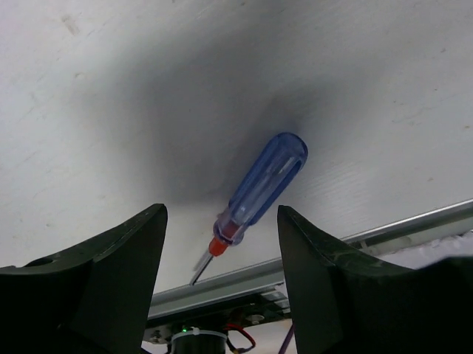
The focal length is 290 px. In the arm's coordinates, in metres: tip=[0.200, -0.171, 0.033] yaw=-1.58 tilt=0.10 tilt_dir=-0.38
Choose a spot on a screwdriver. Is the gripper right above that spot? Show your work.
Screwdriver: at (283, 158)
Spot straight below the gripper: (220, 180)
Error right in the image ≈ 0.031 m
Error up in the image ≈ 0.027 m
Image right, in the arm's axes = (cos(yaw), sin(yaw)) = (cos(-1.58), sin(-1.58)) = (-0.009, -1.000)
Image up, in the arm's axes = (-sin(yaw), cos(yaw)) = (1.000, -0.009)
Move = error right * image right + error up * image up = 0.031 * (-0.009, -1.000) + 0.027 * (1.000, -0.009) = (0.027, -0.031) m
Target = tip + move = (0.200, -0.171) + (0.027, -0.031) = (0.227, -0.202) m
Length of the move = sqrt(0.027^2 + (-0.031)^2) = 0.041 m
Lined up (within 0.02 m)? 0.041 >= 0.02, so no
